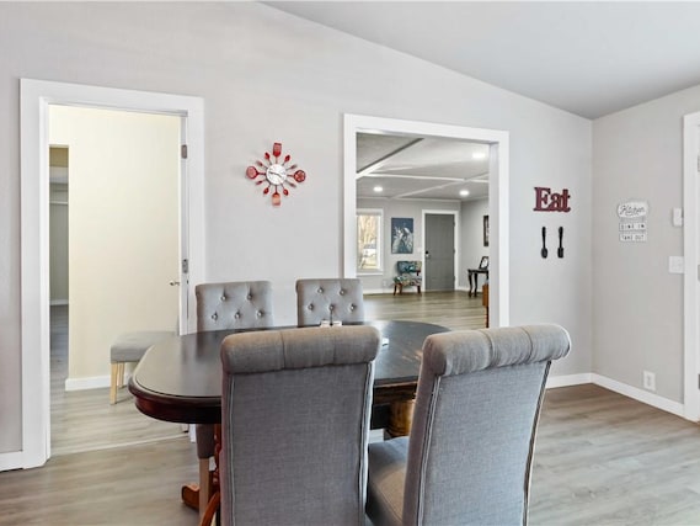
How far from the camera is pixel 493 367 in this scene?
3.93 feet

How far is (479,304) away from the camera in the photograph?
348 inches

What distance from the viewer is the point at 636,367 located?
357cm

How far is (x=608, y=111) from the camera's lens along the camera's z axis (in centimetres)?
373

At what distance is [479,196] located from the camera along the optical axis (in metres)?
10.6

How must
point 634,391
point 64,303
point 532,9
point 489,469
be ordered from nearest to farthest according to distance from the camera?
point 489,469 < point 532,9 < point 634,391 < point 64,303

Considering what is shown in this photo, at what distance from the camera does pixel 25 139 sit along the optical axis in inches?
101

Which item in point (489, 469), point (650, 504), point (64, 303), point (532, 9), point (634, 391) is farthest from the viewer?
point (64, 303)

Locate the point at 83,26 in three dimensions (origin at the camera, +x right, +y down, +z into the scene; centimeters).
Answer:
(-154, -137, 268)

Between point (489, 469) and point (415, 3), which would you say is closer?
point (489, 469)

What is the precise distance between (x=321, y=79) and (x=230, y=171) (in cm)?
91

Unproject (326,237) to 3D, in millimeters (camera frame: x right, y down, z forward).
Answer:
(-163, -181, 3207)

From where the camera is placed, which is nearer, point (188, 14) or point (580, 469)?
point (580, 469)

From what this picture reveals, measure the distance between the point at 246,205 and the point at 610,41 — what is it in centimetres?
248

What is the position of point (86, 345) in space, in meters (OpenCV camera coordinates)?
(-2.27, 0.71, 3.99)

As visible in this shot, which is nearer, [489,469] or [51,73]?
[489,469]

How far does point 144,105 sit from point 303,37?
45.2 inches

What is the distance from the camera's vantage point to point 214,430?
6.26ft

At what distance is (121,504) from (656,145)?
4.13 metres

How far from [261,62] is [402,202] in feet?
27.4

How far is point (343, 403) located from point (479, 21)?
2575 mm

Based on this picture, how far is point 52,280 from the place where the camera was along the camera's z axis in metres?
8.95

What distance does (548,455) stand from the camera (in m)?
2.59
